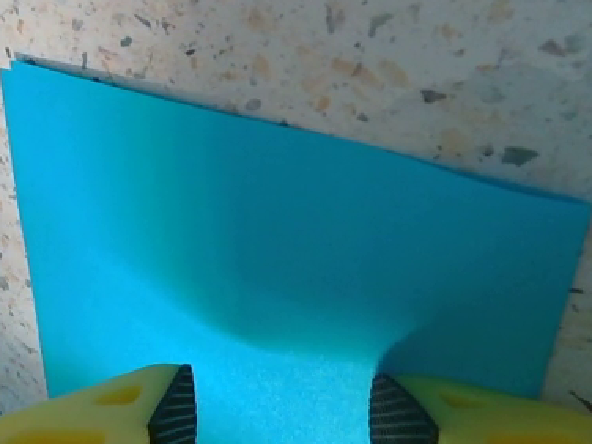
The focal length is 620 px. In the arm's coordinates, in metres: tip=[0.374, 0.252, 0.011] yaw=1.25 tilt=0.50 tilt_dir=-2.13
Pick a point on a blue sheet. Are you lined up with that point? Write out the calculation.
Blue sheet: at (279, 260)
Going straight down, the gripper lands at: (307, 375)
Gap right in the image ~ -0.004 m
Gap up in the image ~ 0.020 m
Image right, in the arm's axes = (cos(yaw), sin(yaw)) = (cos(1.25), sin(1.25)) = (0.315, 0.949)
Image up, in the arm's axes = (-sin(yaw), cos(yaw)) = (-0.949, 0.315)
Move = gap right * image right + gap up * image up = -0.004 * (0.315, 0.949) + 0.020 * (-0.949, 0.315) = (-0.020, 0.003) m
Target = tip + move = (0.374, 0.252) + (-0.020, 0.003) = (0.354, 0.255) m
Distance to move = sqrt((-0.020)**2 + 0.003**2) = 0.02022 m
Lined up (within 0.02 m)? 0.02022 >= 0.02, so no
